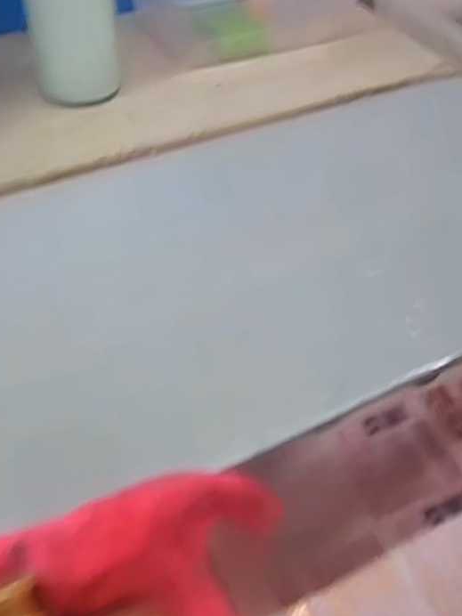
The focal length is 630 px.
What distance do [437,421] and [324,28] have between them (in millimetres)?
374

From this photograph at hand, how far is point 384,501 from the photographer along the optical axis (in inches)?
16.61

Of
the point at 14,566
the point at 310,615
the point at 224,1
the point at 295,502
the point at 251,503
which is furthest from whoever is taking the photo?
the point at 224,1

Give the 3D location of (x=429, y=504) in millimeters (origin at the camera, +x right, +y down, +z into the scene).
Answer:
(132, 130, 423)

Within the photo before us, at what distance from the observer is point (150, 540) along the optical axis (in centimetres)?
26.3

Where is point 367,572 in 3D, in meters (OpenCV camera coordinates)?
(0.084, 0.162, 0.393)

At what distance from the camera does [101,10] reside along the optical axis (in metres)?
0.454

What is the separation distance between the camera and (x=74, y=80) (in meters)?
0.472

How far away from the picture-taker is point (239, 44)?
22.13 inches

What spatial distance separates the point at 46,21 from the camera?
43.8cm

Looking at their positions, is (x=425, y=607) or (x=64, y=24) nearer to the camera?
(x=425, y=607)

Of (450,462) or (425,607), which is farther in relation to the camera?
(450,462)

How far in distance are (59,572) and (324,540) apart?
206 millimetres

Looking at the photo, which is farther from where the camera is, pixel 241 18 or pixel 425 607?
pixel 241 18

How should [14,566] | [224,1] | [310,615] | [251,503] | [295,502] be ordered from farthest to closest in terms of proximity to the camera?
1. [224,1]
2. [295,502]
3. [310,615]
4. [251,503]
5. [14,566]

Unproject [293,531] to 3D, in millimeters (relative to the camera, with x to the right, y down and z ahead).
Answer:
(39, 140, 402)

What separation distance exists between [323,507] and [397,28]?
0.459 metres

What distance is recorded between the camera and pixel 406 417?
46.4cm

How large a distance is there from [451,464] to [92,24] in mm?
406

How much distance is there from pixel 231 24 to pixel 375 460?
0.389 metres

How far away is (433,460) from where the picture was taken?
0.444 meters

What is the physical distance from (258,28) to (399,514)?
0.426 m

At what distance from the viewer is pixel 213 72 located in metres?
0.557
